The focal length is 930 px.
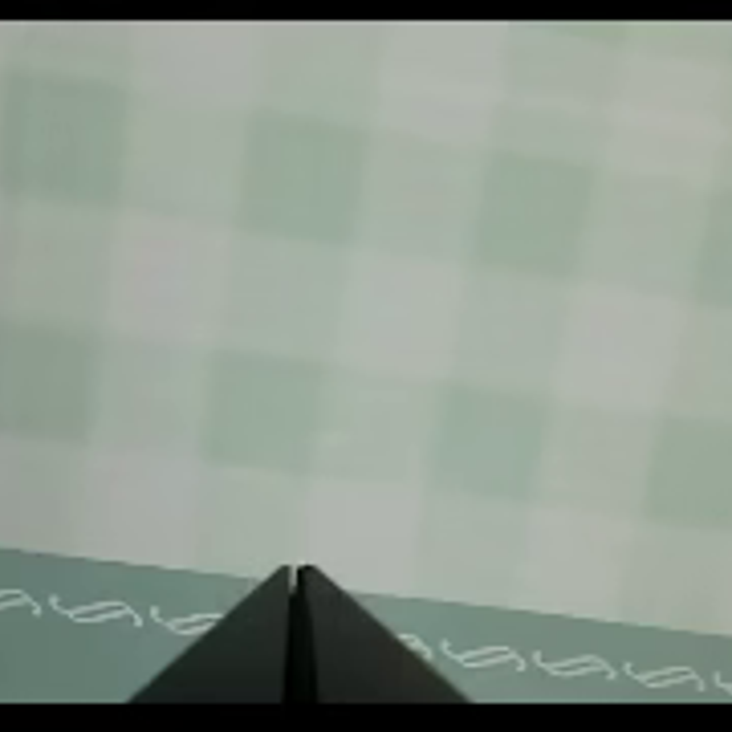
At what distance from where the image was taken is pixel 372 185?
13.15 inches

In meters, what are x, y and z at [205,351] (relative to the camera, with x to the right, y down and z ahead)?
(-0.058, -0.005, 0.333)

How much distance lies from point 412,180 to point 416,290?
0.04 m

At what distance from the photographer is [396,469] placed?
13.76 inches

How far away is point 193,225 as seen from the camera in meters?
0.33

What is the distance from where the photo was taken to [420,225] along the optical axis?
13.34 inches

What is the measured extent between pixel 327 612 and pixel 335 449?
0.591ft

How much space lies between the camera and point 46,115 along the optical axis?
1.024 ft

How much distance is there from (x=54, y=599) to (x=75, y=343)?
96mm

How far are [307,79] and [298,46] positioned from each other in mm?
11

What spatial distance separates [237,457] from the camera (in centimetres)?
33.9

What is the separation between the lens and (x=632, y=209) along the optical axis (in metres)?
0.35

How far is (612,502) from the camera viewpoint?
0.36 metres

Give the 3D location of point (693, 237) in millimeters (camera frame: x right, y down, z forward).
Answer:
(119, -46, 355)

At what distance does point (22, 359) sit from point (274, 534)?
112 millimetres

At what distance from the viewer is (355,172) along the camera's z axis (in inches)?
13.08

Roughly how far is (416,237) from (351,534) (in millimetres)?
112

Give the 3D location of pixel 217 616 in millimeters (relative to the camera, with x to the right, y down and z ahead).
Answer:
(-56, 94, 344)
